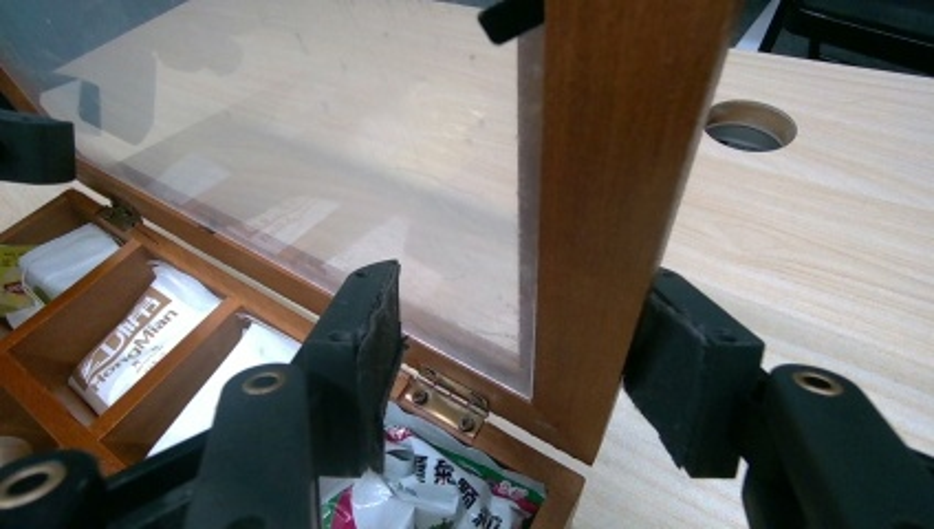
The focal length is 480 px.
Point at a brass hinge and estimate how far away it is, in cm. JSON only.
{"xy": [439, 397], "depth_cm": 13.8}
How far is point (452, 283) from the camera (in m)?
0.10
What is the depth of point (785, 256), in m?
0.22
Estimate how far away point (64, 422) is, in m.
0.15
